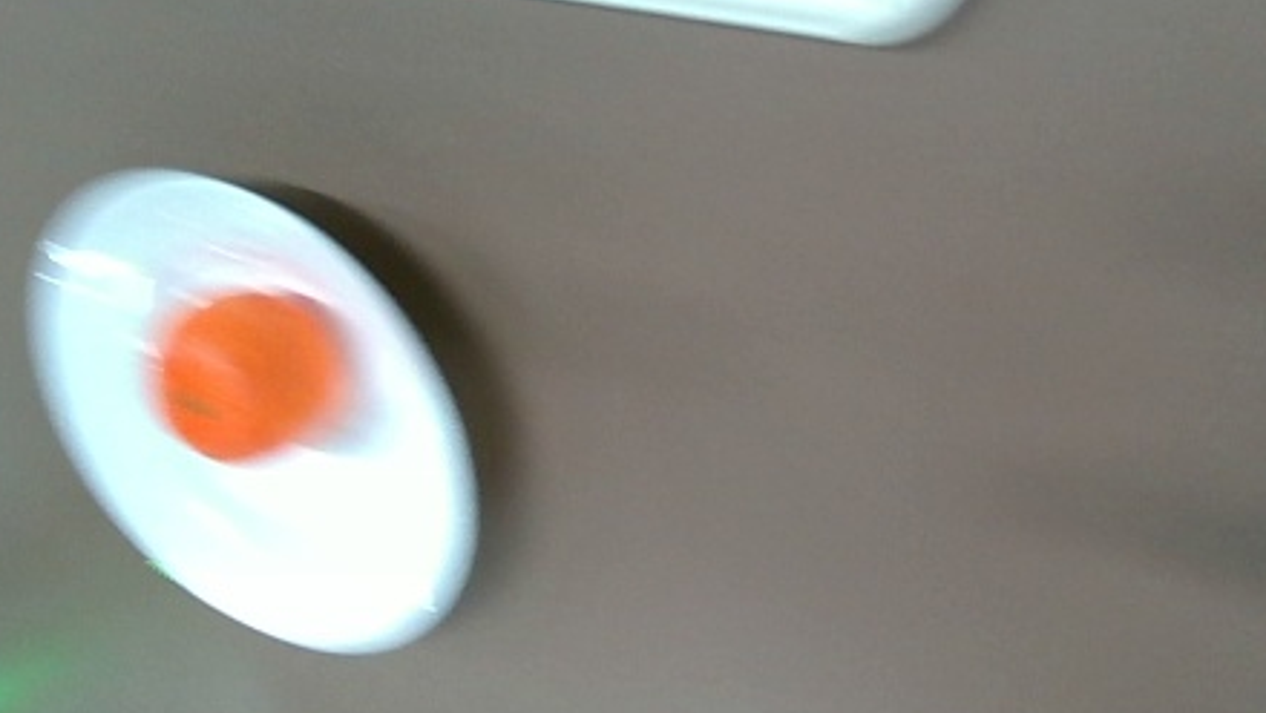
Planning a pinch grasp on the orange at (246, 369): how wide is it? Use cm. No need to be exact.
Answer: 8
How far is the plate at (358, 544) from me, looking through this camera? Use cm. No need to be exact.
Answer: 51
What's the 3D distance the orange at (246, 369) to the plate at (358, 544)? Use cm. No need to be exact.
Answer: 11
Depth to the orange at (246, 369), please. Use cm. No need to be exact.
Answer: 43
